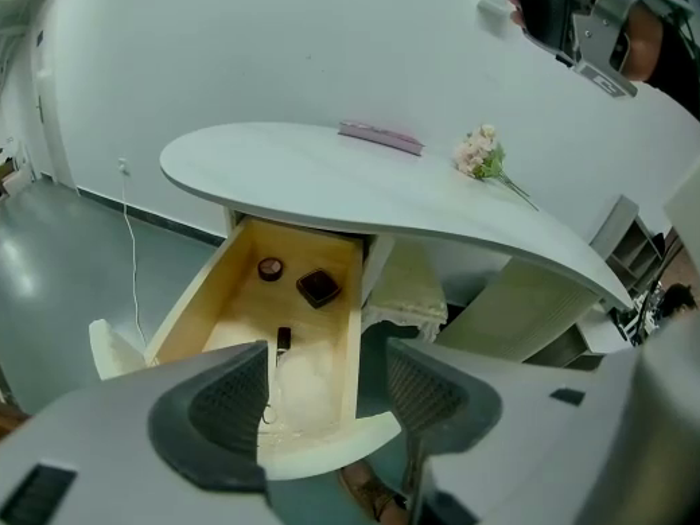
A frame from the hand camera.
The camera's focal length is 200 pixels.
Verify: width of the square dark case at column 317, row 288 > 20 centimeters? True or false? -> False
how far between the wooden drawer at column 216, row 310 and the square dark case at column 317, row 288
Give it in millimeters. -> 176 millimeters
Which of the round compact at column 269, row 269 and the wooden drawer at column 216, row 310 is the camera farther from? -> The round compact
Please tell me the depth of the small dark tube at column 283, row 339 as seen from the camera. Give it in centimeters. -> 29.1 centimeters
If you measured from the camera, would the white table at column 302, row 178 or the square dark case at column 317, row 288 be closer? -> The white table
